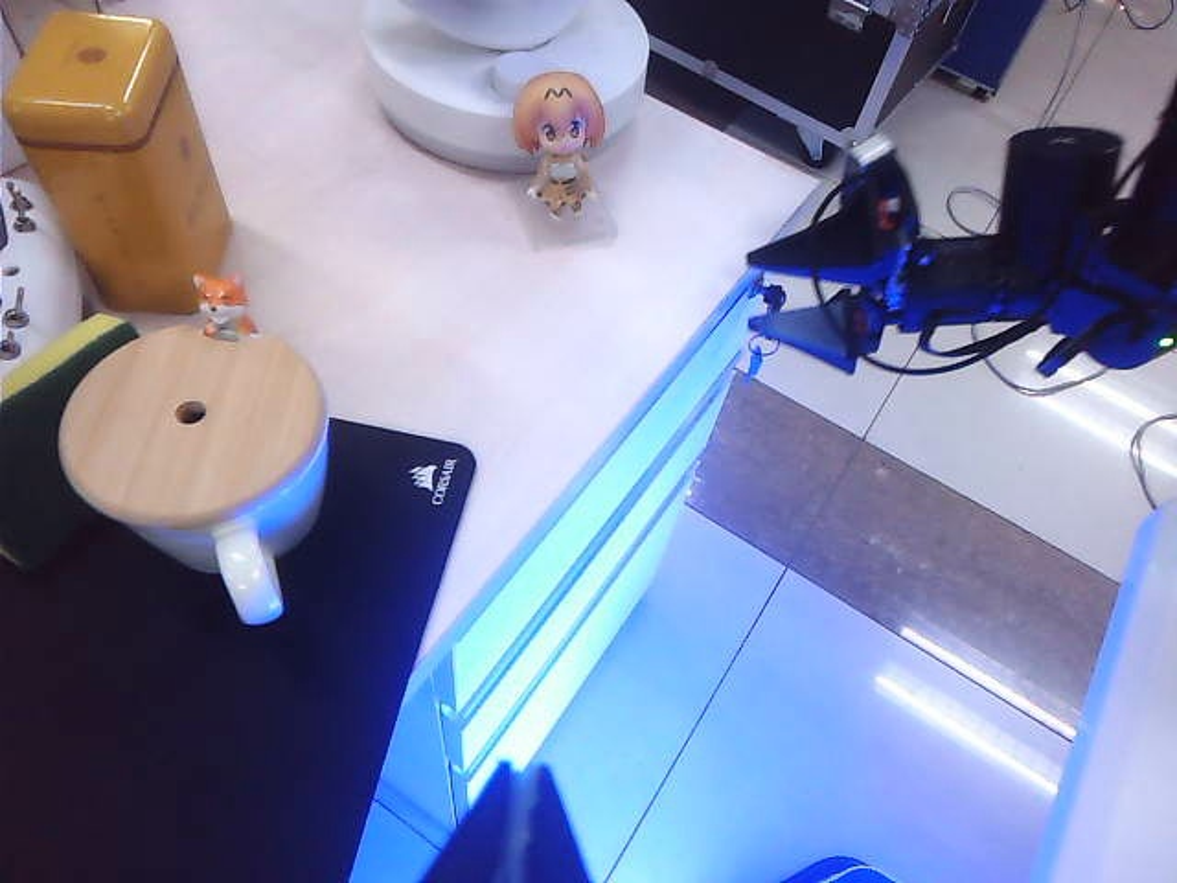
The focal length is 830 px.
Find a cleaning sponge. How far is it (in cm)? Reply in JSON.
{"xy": [43, 510], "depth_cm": 37.9}
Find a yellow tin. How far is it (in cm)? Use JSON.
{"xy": [100, 111], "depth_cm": 38.2}
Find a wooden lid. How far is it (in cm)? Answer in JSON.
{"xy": [186, 424], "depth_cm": 35.8}
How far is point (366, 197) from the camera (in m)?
0.561
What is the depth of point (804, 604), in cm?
124.1
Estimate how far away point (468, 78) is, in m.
0.559
